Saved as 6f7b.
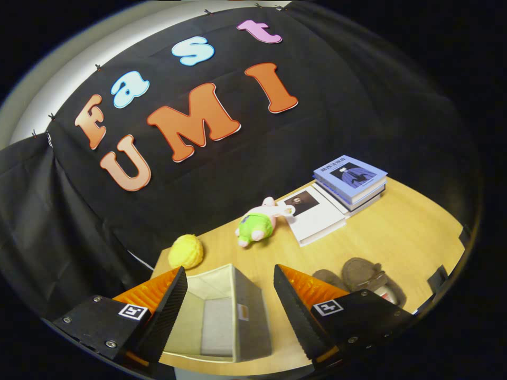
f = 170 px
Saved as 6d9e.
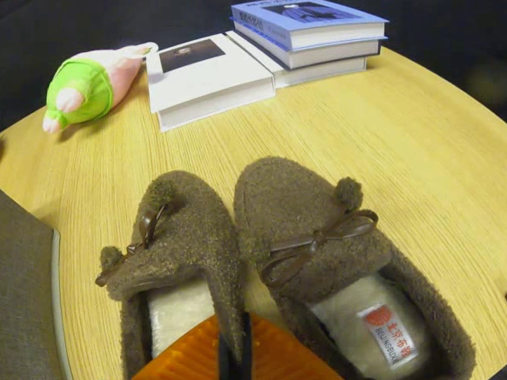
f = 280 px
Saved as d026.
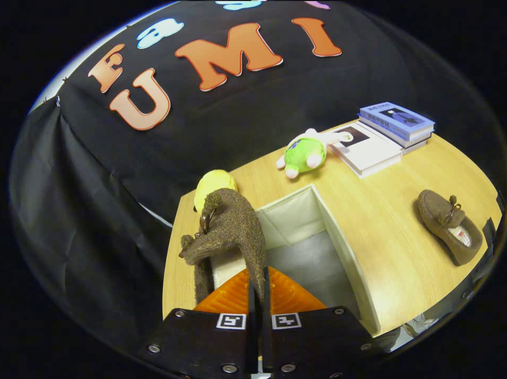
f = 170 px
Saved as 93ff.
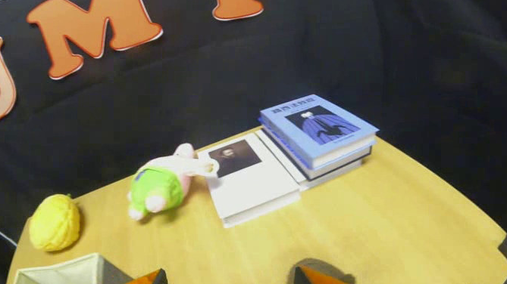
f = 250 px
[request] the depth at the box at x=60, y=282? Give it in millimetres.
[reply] 223 millimeters.
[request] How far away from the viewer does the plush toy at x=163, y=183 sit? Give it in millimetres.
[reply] 444 millimeters.
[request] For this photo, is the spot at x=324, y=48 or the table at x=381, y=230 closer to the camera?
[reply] The table at x=381, y=230.
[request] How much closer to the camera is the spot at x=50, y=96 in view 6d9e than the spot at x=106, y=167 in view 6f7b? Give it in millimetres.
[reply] 378 millimeters.
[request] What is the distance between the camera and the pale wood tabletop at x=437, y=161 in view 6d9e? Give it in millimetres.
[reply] 257 millimeters.
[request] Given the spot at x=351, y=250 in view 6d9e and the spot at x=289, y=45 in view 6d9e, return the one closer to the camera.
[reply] The spot at x=351, y=250 in view 6d9e.
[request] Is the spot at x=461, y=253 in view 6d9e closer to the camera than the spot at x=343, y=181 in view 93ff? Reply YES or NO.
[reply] YES.
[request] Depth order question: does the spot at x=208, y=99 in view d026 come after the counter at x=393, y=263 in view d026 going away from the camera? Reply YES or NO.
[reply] YES.
